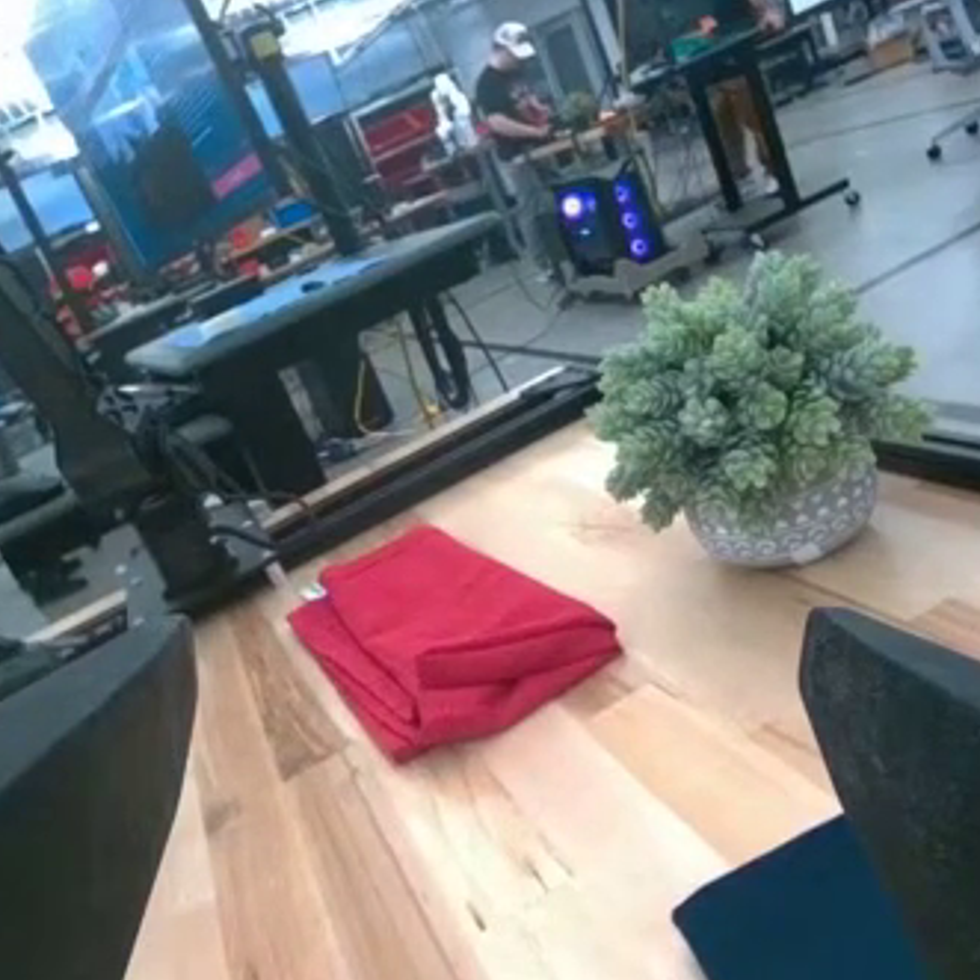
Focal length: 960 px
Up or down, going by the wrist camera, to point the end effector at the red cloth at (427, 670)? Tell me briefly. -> In the picture, down.
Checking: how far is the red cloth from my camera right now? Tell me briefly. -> About 46.6 centimeters from the camera.
